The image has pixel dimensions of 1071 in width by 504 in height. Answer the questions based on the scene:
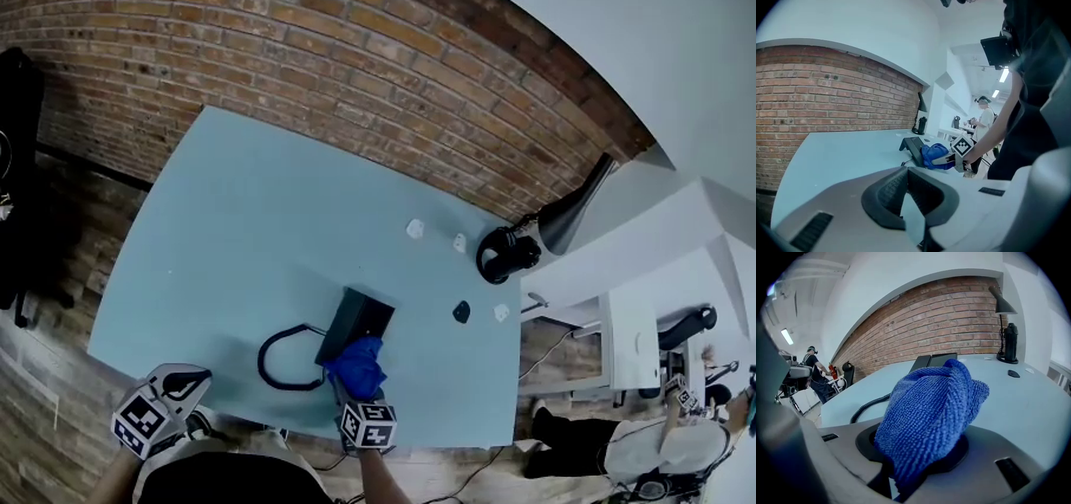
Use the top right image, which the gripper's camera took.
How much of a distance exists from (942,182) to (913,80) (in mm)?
1154

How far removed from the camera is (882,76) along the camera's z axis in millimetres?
691

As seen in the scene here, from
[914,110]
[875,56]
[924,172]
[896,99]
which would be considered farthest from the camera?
[914,110]

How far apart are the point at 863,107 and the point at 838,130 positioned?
0.297 metres

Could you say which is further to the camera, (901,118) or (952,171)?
(901,118)

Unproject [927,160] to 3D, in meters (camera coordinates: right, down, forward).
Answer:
(0.070, 0.168, 0.367)

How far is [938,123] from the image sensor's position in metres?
1.407

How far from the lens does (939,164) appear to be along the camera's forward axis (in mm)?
334

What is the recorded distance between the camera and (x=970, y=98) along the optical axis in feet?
12.239

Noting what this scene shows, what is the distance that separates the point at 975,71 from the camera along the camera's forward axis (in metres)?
2.386

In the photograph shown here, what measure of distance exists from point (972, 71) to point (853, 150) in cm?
412.8

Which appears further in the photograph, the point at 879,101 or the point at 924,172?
the point at 879,101

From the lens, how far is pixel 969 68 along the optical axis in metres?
2.369

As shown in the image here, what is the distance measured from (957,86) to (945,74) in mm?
1374

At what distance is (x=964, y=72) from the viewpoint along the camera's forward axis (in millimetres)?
2412

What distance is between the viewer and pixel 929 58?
904 millimetres

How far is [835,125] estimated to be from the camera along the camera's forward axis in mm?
497

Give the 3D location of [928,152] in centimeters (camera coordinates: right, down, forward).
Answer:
(7.3, 13.1, 38.0)

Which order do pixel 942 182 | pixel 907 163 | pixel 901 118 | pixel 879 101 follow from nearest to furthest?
pixel 942 182 < pixel 907 163 < pixel 879 101 < pixel 901 118

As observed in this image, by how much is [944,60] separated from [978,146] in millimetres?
1222

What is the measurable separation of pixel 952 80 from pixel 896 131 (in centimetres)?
117.6

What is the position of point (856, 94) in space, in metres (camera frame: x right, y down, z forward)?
(-0.490, -0.270, 0.571)
